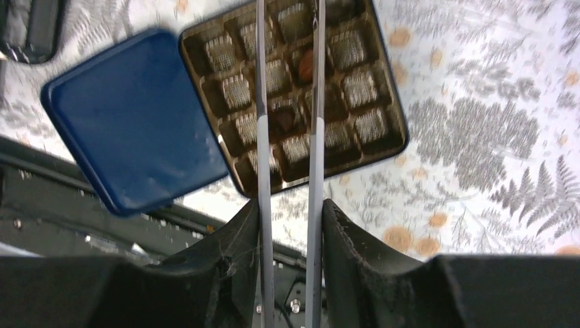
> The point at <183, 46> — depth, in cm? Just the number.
27.7
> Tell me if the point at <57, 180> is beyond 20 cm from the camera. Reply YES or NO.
YES.
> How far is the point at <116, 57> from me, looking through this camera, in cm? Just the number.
33.7
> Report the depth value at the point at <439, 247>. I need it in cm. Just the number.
37.9
